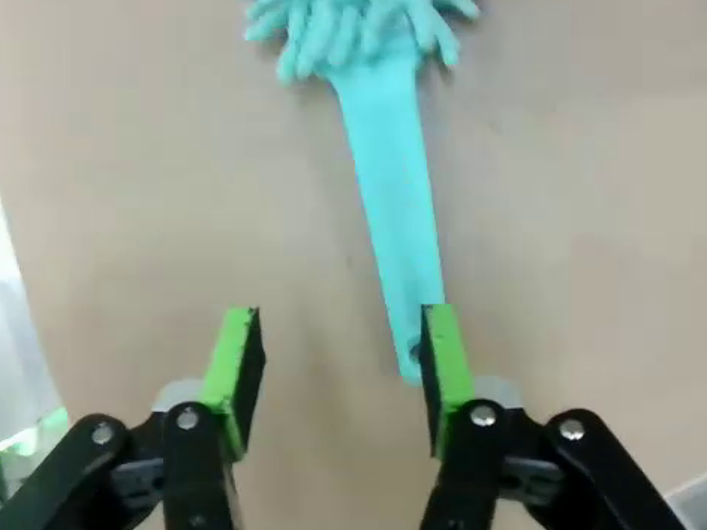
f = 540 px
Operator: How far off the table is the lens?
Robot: The camera is at 245 mm.
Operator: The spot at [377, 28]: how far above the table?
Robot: It's 22 mm up.
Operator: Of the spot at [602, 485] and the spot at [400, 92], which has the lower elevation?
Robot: It's the spot at [400, 92].
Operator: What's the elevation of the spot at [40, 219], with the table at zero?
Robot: It's 0 mm up.
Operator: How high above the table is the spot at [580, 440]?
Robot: It's 155 mm up.
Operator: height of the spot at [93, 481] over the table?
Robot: Its height is 172 mm.
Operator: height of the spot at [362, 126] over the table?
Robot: Its height is 16 mm.
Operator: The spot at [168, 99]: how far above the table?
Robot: Its height is 0 mm.
